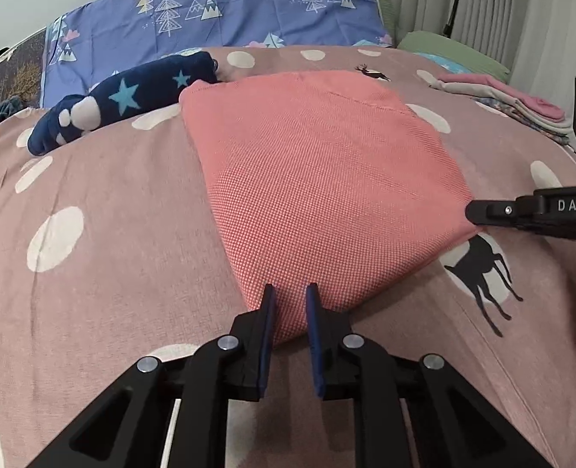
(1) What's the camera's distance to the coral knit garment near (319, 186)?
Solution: Somewhere near 0.156 metres.
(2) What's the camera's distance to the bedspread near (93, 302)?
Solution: Somewhere near 0.123 metres.
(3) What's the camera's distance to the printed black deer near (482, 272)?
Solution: Somewhere near 0.142 metres.
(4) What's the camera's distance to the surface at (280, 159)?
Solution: Somewhere near 0.169 metres.
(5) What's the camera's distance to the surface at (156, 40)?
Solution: Somewhere near 0.667 metres.
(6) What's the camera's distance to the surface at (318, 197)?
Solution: Somewhere near 0.150 metres.
